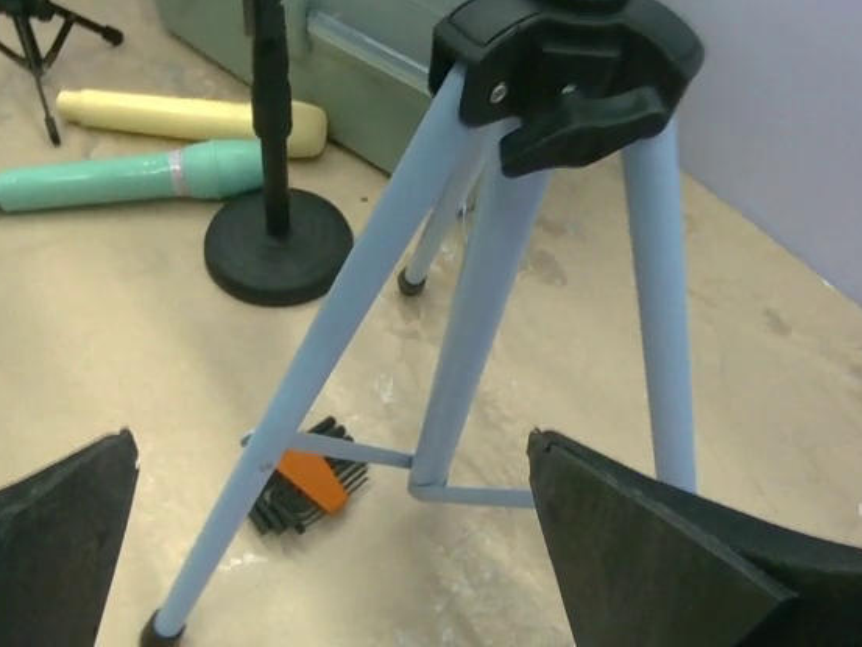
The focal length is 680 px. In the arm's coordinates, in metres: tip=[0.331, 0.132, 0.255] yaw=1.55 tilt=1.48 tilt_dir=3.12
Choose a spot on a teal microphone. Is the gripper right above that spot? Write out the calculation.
Teal microphone: pixel (208, 170)
Going straight down, the gripper lands: below the image
Error right in the image ≈ -0.087 m
Error up in the image ≈ 0.336 m
Image right, in the arm's axes = (cos(yaw), sin(yaw)) = (cos(1.55), sin(1.55)) = (0.021, 1.000)
Image up, in the arm's axes = (-sin(yaw), cos(yaw)) = (-1.000, 0.021)
Move = error right × image right + error up × image up = -0.087 × (0.021, 1.000) + 0.336 × (-1.000, 0.021) = (-0.338, -0.080) m
New position = tip + move = (0.331, 0.132) + (-0.338, -0.080) = (-0.007, 0.052) m
Length of the move = √((-0.338)² + (-0.080)²) = 0.347 m
Lined up (within 0.02 m)? 0.347 ≥ 0.02, so no
